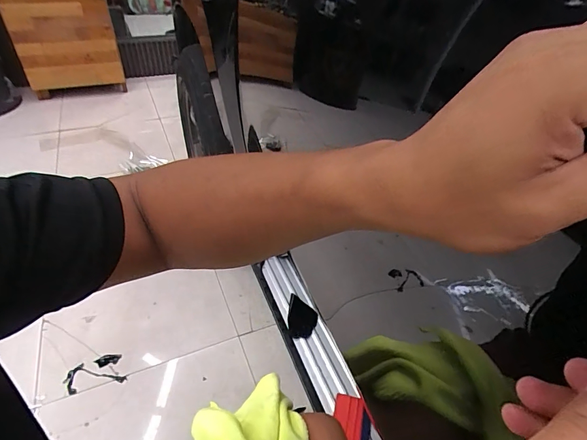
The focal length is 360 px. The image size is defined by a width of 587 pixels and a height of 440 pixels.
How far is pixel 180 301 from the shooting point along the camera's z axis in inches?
52.99

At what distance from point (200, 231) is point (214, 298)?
1.13m

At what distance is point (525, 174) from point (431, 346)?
0.59m

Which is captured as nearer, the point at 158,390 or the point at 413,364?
the point at 413,364

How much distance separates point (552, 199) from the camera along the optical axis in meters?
0.12

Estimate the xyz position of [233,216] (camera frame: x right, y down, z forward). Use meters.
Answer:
(-0.041, -0.002, 0.246)

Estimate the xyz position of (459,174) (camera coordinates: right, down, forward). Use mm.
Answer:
(61, -17, 134)

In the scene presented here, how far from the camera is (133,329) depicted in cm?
128.4

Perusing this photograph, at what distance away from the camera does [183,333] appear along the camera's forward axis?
1.30 metres

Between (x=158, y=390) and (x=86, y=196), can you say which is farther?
(x=158, y=390)

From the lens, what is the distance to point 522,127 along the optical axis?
0.384 feet

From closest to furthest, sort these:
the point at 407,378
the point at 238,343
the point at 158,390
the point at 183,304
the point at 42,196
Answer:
the point at 42,196 < the point at 407,378 < the point at 158,390 < the point at 238,343 < the point at 183,304

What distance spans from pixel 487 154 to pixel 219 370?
1.18 m

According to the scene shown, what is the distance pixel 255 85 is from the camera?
5.993 ft

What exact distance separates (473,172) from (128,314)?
1.40 metres

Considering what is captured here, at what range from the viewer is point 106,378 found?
112.6 cm

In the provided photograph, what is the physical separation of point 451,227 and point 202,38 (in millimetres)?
2349

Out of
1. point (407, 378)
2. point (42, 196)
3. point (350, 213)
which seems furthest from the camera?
point (407, 378)

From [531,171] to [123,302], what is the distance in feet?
4.68

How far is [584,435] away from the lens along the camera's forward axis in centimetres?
12.8

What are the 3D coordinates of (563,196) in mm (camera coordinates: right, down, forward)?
(91, -8, 123)

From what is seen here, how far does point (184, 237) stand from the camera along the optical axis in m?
0.28

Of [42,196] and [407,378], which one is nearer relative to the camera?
[42,196]
